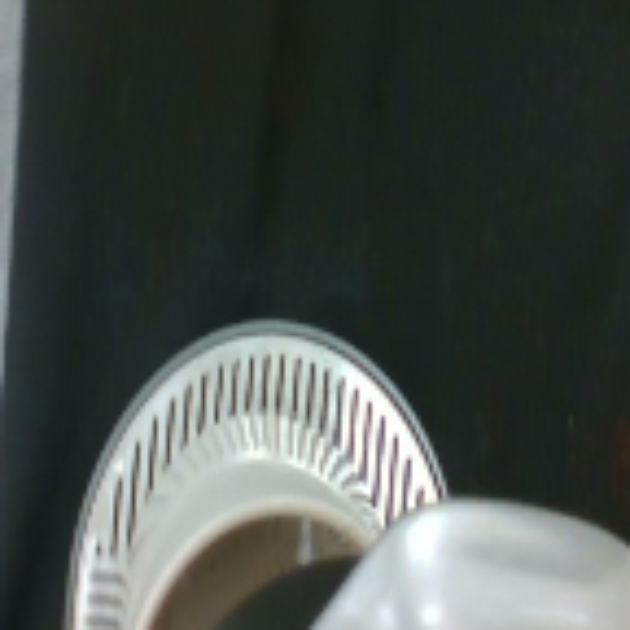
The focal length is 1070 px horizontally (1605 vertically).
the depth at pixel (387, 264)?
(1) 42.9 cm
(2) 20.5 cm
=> (1)
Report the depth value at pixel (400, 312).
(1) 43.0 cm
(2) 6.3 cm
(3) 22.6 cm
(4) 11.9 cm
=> (1)
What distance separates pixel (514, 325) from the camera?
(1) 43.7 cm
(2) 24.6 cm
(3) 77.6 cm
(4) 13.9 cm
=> (1)
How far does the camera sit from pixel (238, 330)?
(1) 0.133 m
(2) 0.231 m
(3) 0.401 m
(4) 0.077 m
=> (3)
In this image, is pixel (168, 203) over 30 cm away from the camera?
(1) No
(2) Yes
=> (2)
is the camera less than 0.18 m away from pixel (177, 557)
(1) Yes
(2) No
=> (2)
